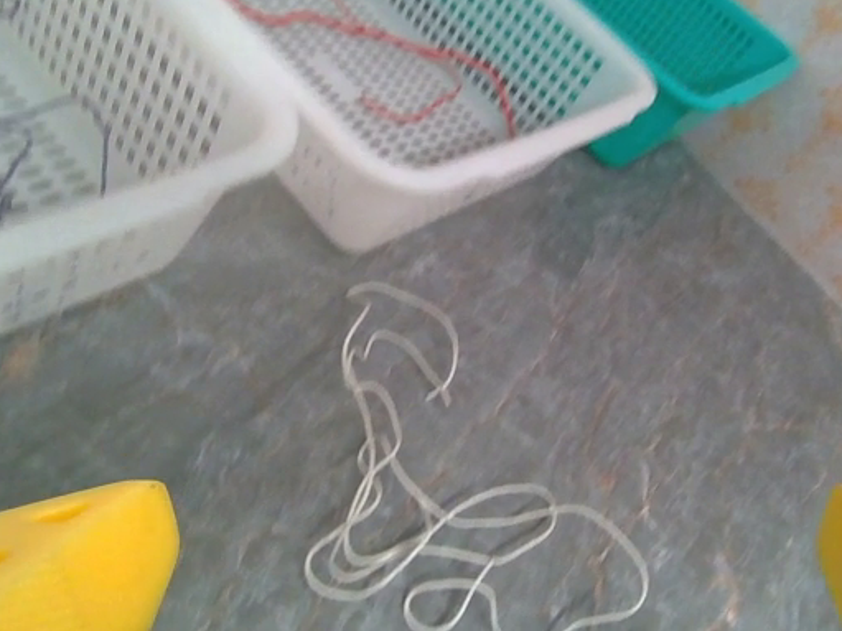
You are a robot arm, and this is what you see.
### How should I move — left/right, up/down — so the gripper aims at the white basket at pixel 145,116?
7 inches left / 0 inches up.

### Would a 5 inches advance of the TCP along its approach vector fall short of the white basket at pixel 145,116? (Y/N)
Y.

